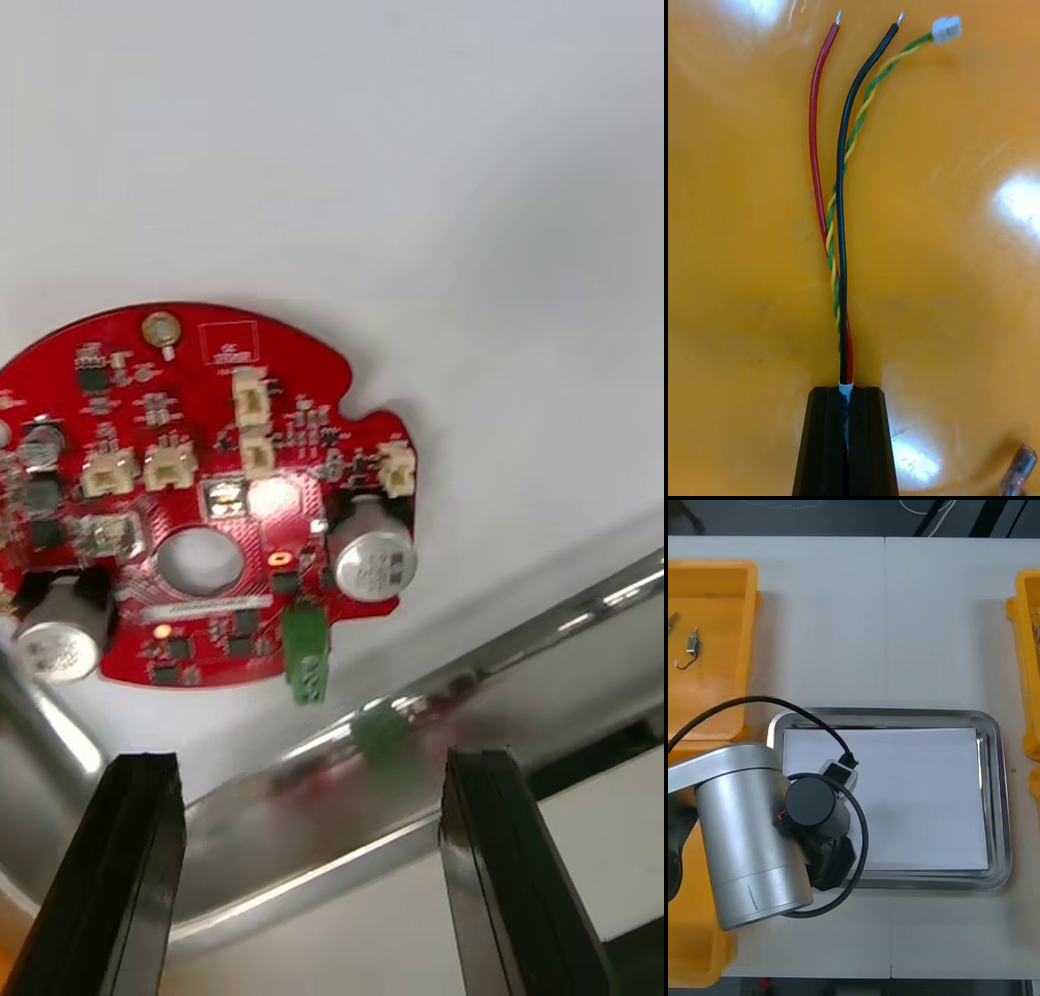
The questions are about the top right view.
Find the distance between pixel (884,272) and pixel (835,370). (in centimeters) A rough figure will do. 4 cm
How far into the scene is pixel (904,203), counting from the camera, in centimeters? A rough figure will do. That's 9 cm.
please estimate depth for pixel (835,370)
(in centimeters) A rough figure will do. Somewhere near 10 cm.
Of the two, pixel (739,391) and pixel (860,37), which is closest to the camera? That would be pixel (860,37).
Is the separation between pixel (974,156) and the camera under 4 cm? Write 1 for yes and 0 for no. 0
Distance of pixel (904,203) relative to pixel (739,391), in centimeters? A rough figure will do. Somewhere around 8 cm.
